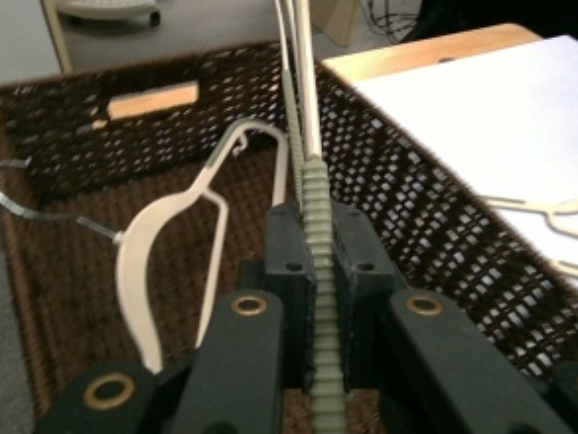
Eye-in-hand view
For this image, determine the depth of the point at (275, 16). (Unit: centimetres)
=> Looks like 202.1 cm.
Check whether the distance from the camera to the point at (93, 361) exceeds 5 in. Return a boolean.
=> true
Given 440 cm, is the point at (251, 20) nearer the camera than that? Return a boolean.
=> true
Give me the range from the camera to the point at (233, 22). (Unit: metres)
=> Looks like 1.934 m.
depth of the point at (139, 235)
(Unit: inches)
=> That's 10.6 in.
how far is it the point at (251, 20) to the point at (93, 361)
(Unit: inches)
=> Somewhere around 77.0 in.
